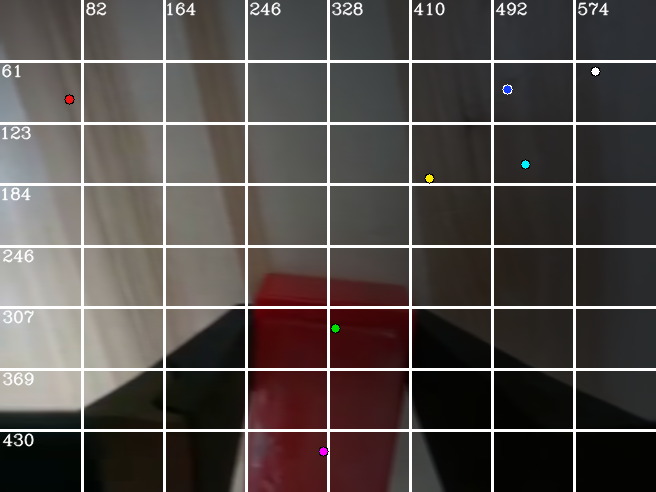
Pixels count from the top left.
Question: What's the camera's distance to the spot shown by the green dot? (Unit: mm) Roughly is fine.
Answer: 89 millimeters.

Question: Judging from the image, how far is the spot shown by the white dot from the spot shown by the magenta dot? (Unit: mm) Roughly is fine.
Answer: 93 millimeters.

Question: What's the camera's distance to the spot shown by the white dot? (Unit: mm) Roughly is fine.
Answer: 87 millimeters.

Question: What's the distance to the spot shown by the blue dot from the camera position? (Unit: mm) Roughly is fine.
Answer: 88 millimeters.

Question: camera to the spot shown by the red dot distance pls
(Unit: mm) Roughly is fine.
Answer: 89 millimeters.

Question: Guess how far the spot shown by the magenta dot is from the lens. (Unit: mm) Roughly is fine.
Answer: 97 millimeters.

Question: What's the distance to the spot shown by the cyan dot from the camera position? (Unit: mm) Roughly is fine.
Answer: 92 millimeters.

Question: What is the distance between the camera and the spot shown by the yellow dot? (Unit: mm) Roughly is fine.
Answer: 93 millimeters.

